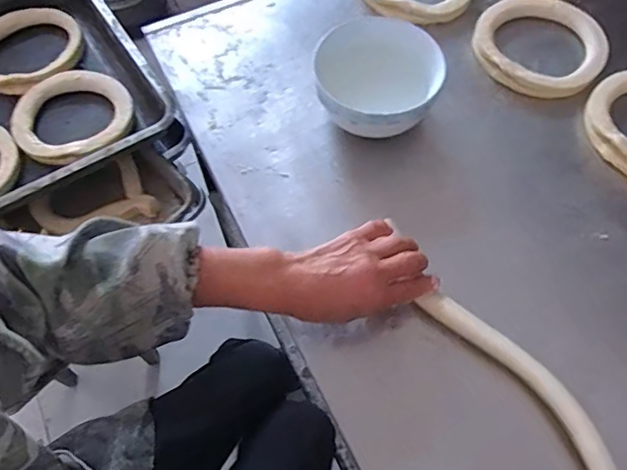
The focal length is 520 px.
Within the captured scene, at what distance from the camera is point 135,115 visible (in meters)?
0.776

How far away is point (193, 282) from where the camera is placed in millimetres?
446

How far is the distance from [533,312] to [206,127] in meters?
0.446

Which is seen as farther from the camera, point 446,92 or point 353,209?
point 446,92

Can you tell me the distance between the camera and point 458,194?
615 millimetres

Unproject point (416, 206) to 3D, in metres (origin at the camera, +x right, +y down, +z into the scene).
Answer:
(0.120, -0.033, 0.617)

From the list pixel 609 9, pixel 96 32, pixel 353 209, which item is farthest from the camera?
pixel 96 32

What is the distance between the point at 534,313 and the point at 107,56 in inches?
29.43

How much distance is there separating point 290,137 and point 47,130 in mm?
389

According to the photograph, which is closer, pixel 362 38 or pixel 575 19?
pixel 362 38

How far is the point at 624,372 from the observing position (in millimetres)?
521

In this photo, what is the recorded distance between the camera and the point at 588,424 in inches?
18.79

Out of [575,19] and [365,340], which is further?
[575,19]

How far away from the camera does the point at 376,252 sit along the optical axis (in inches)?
19.34

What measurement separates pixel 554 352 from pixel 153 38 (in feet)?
2.178

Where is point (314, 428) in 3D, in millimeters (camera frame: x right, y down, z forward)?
(1, 269, 714)

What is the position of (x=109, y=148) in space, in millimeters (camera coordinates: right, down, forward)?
(-269, -113, 693)

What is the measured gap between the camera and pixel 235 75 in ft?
2.358

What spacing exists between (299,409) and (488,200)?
0.395 metres

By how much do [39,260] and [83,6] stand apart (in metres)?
0.712

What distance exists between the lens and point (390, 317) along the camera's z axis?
54.1cm

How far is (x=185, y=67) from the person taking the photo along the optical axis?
73.1cm

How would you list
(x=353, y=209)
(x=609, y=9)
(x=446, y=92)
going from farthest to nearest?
1. (x=609, y=9)
2. (x=446, y=92)
3. (x=353, y=209)
